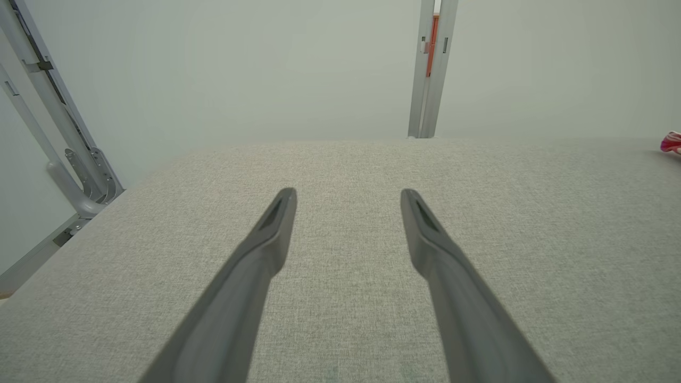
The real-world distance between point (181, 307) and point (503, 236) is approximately 29 centimeters.
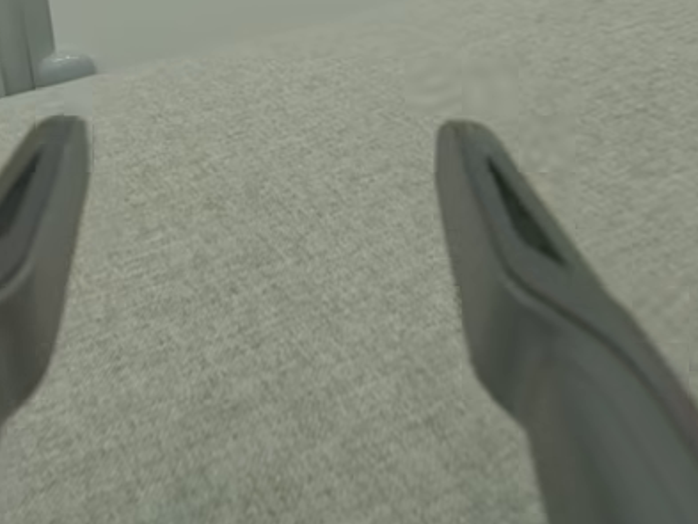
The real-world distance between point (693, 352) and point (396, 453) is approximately 6 centimeters.
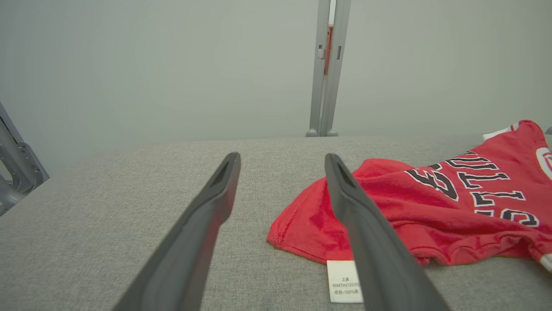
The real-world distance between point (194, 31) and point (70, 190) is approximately 46 centimeters.
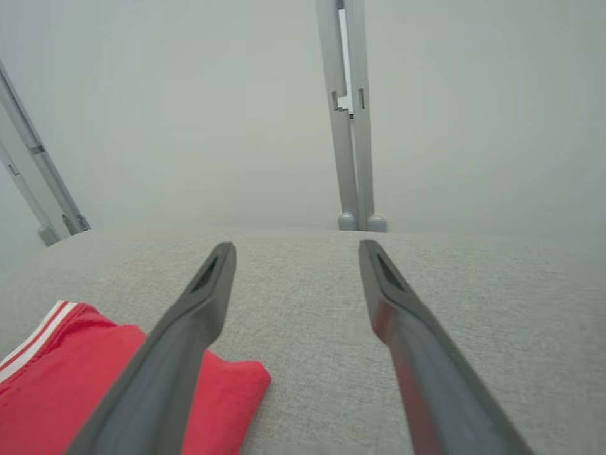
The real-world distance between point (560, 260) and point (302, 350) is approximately 26 centimeters.
